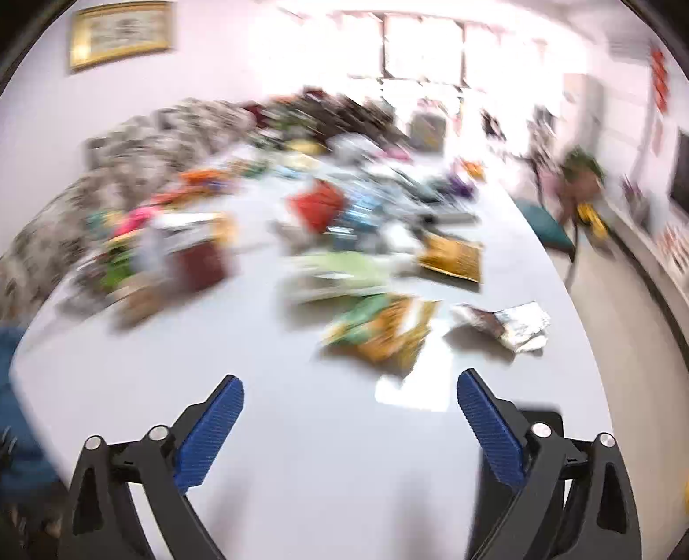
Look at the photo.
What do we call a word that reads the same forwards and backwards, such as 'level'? It is called a palindrome.
Compute the depth of the crumpled silver wrapper at 505,324 in camera coordinates. [inches] Answer in JSON. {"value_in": 7.6}
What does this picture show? It shows a gripper with two blue-padded fingers in front of a long white table covered with packets and other assorted items in a bright room.
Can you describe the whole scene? A long, glossy white table stretches away towards bright windows, with colourful packets and other items piled mostly on its far half. A patterned sofa runs along the left wall beneath a gold-framed picture, while a chair and a potted plant stand on the right. Two dark gripper fingers with blue pads reach in from the bottom of the view.
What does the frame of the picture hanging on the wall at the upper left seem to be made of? It seems to be made of gold-coloured wood or metal.
Looking at this photo, what's the depth of the clutter at 338,207, in inches? Answer in JSON. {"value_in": 11.3}
